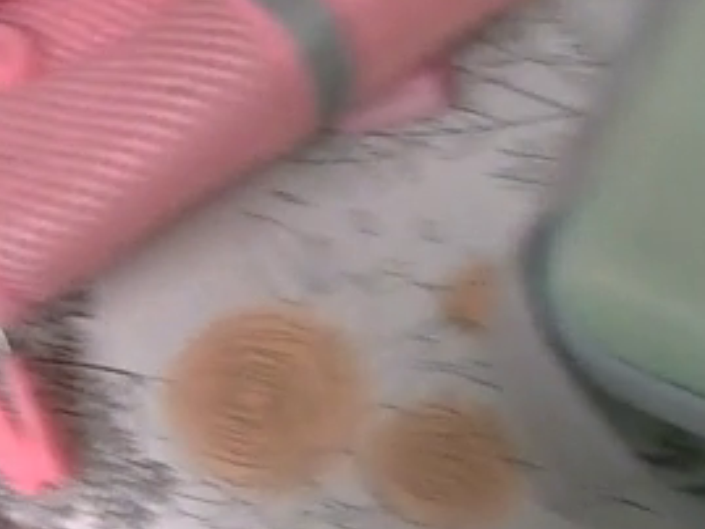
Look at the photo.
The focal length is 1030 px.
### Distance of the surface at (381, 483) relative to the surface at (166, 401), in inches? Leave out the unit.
2.0

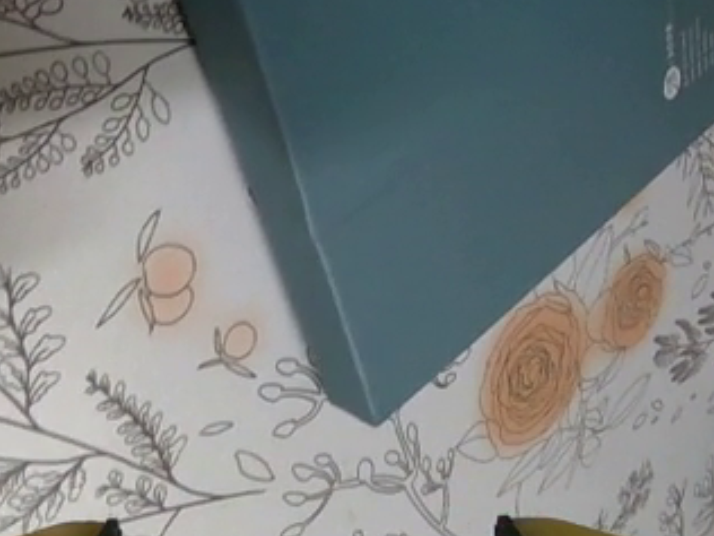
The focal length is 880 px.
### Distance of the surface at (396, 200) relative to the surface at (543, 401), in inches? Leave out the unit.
3.7

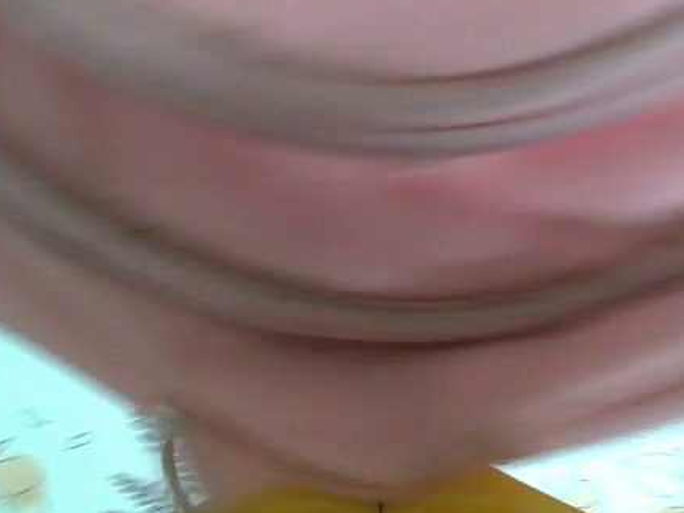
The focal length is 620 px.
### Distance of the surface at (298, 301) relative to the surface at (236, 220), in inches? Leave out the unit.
0.9

